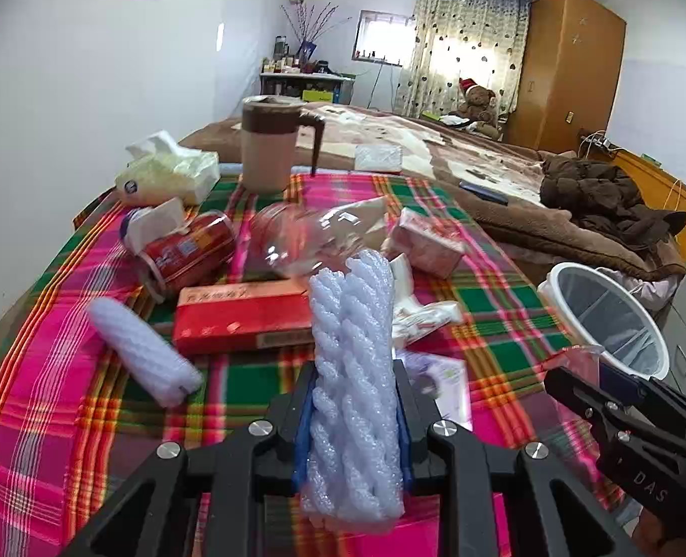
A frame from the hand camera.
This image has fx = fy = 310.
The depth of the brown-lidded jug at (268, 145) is 37.8 cm.
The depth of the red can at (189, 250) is 22.5 cm.
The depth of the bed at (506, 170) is 116.2 cm.
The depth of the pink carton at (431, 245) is 28.5 cm.
